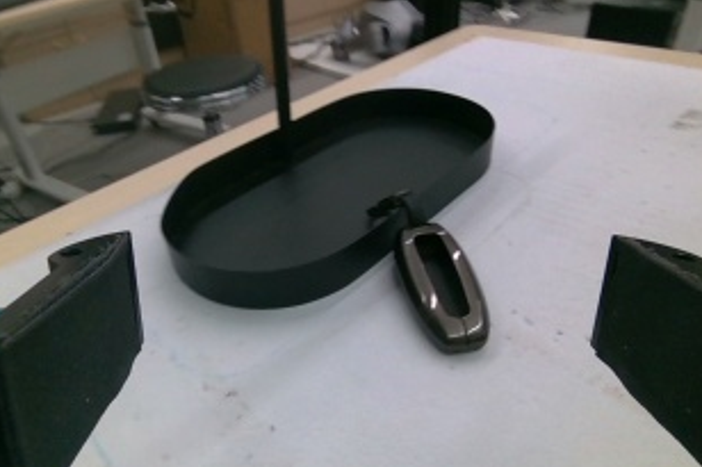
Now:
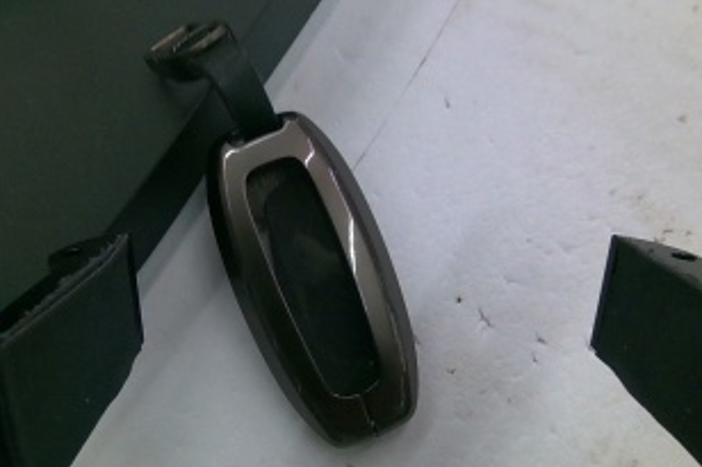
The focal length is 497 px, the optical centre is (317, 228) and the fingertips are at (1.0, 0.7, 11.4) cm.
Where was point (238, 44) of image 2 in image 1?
[417, 196]
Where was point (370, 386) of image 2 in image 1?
[464, 316]
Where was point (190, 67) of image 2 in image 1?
[395, 200]
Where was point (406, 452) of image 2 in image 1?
[483, 366]
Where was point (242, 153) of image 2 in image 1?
[412, 231]
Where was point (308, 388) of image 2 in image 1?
[432, 317]
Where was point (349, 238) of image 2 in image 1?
[457, 260]
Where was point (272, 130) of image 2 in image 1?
[427, 225]
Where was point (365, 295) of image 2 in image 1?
[464, 282]
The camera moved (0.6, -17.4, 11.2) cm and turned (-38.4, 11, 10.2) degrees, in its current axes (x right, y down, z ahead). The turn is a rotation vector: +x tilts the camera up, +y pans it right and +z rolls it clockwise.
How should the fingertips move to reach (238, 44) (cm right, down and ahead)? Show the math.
In image 1: (417, 196)
Lens distortion: small
With the camera's turn undone = (417, 196) rotated by (38.4, -11, -10.2) degrees = (287, -230)
Shift in y = -230 - 44 = -274 px
Pixels from centre = -230 - 228 = -458 px
Depth = (focal length * move down - pixels from centre * move ahead) / shift = (497 * (-17.4) - (-458) * 11.2) / (-274) = (-8647.8 - (-5129.6)) / (-274) = -3518.2 / (-274) = 12.8 cm
Right of the camera = (x - centre x) * depth / focal length = (238 - 317) * 12.8 / 497 = -2.0 cm
Down from the camera = (y - centre y) * depth / focal length = (44 - 228) * 12.8 / 497 = -4.7 cm
Offset = (right, down, depth) - fingertips = (-2.0, -4.7, 12.8) - (1.0, 0.7, 11.4) = (-3.0, -5.4, 1.4) cm
Would closing now pinch that exact spot? no
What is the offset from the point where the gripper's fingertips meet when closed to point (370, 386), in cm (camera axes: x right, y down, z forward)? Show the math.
In image 1: (464, 316)
Lens distortion: small
With the camera's turn undone = (464, 316) rotated by (38.4, -11, -10.2) degrees = (356, -59)
Shift in y = -59 - 386 = -445 px
Pixels from centre = -59 - 228 = -287 px
Depth = (focal length * move down - pixels from centre * move ahead) / shift = (497 * (-17.4) - (-287) * 11.2) / (-445) = (-8647.8 - (-3214.4)) / (-445) = -5433.4 / (-445) = 12.2 cm
Right of the camera = (x - centre x) * depth / focal length = (370 - 317) * 12.2 / 497 = 1.3 cm
Down from the camera = (y - centre y) * depth / focal length = (386 - 228) * 12.2 / 497 = 3.9 cm
Offset = (right, down, depth) - fingertips = (1.3, 3.9, 12.2) - (1.0, 0.7, 11.4) = (0.3, 3.2, 0.8) cm
Would closing now pinch that exact spot? no
